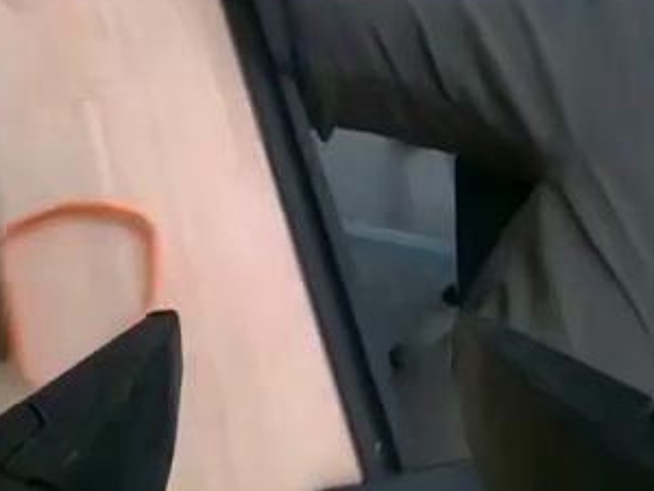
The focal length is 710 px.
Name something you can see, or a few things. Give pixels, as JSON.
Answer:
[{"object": "orange band", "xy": [77, 265]}]

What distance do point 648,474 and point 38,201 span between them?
203 millimetres

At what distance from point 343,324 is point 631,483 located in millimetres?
183

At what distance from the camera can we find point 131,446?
7.8cm

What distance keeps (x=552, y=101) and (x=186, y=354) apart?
0.256m

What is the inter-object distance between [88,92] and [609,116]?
26.9 centimetres

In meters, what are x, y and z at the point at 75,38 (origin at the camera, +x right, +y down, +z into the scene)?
(-0.094, -0.077, 0.251)

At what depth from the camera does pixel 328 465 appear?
0.227 m

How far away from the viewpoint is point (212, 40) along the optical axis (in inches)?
10.80

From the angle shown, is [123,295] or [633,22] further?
[633,22]

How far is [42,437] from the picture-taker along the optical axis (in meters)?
0.065

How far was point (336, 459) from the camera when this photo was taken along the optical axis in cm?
22.9

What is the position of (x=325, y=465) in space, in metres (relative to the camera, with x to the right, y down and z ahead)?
(-0.001, 0.070, 0.226)

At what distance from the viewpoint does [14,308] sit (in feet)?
0.679

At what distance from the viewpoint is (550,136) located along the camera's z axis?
38.6 cm

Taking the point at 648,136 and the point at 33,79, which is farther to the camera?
the point at 648,136

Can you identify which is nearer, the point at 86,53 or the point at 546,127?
the point at 86,53

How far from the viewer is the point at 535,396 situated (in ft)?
0.271
